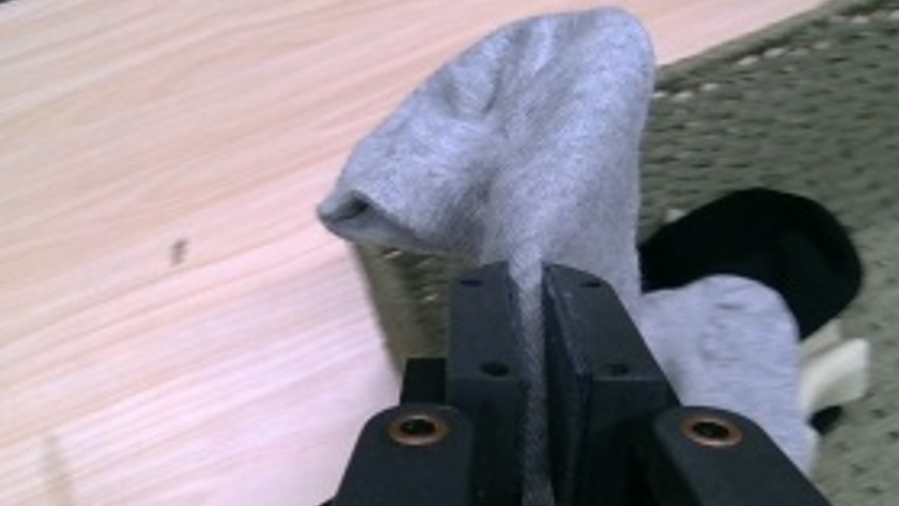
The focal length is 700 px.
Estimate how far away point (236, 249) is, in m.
0.35
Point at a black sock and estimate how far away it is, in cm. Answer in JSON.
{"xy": [765, 236], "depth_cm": 31.6}
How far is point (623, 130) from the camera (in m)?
0.14
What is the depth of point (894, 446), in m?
0.30
